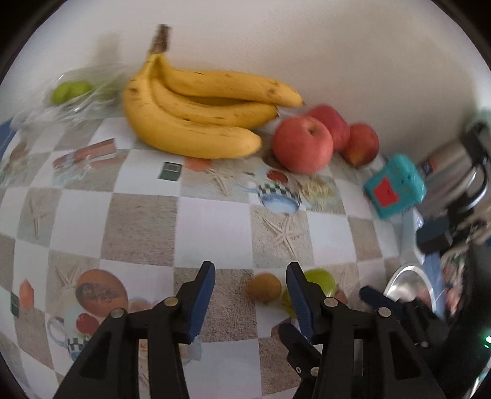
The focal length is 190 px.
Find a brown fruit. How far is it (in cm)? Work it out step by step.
Pixel: (264, 287)
Edges: (249, 295), (279, 280)
Span in pixels = √((279 − 249)² + (295 − 280)²) = 34 px
True span ≈ 2.5 cm
Depth = focal length × true span ÷ span in pixels = 190 × 2.5 ÷ 34 = 14.0 cm
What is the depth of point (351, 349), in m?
0.048
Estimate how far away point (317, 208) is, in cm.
20.9
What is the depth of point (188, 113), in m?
0.176
